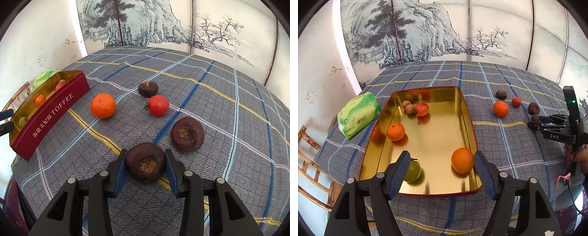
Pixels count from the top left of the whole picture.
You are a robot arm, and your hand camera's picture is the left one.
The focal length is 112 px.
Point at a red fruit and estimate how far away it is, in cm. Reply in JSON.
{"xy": [159, 105], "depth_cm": 15.2}
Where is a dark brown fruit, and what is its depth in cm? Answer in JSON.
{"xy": [146, 164], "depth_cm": 10.0}
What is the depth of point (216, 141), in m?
0.133
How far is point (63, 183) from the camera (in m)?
0.099
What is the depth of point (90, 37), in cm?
70.2
